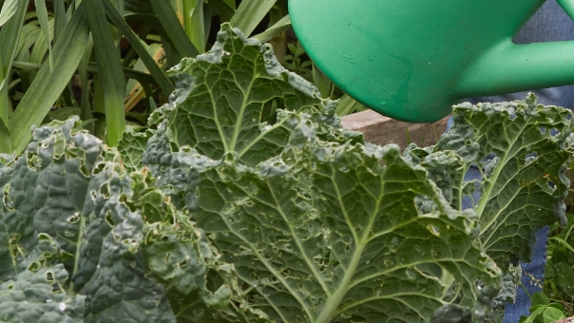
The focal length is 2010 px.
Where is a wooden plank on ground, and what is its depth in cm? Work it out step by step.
Position in the image: (392, 129)
Edges: (341, 123), (441, 134)
Size in the image = sqrt((441 - 341)^2 + (134 - 123)^2) = 101 px
Actual size ≈ 14.8 cm
Depth = focal length * actual size / size in the image = 2010 * 14.8 / 101 = 294.5 cm
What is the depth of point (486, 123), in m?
2.090
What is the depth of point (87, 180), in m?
1.832
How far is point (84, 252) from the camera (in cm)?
182.8
